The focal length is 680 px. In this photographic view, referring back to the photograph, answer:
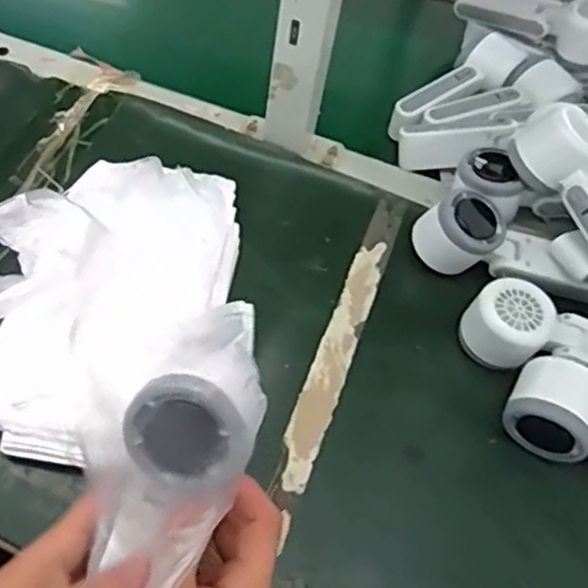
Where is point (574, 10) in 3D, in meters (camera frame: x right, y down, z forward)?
(0.266, -0.273, 0.672)

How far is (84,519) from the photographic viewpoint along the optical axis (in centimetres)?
35.9

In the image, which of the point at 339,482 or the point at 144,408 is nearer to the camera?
the point at 144,408

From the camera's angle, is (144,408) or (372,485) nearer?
(144,408)

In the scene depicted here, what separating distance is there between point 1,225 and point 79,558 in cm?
25.2

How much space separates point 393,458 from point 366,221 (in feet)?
0.696

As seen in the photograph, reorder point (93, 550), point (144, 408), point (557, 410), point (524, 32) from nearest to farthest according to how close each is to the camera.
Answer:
1. point (144, 408)
2. point (93, 550)
3. point (557, 410)
4. point (524, 32)

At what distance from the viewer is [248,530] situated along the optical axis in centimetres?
33.6

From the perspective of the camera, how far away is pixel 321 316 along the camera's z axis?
566mm

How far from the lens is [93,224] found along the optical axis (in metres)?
0.484

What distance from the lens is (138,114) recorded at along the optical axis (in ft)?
2.082

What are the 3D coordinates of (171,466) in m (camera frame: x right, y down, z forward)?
(-0.059, 0.082, 0.325)

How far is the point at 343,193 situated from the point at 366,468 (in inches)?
9.89

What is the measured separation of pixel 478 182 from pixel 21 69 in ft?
1.543

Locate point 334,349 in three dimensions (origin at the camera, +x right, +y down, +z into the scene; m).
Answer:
(0.030, 0.043, 0.552)

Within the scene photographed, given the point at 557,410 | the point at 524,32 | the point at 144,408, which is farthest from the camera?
the point at 524,32

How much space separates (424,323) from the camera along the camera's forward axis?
1.894 ft

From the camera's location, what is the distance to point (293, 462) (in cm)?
50.3

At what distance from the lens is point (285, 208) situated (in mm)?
605

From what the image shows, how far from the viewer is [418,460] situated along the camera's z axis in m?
0.515

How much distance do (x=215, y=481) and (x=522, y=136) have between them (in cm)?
40.8

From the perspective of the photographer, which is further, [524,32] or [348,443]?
[524,32]

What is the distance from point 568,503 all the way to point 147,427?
1.081 feet
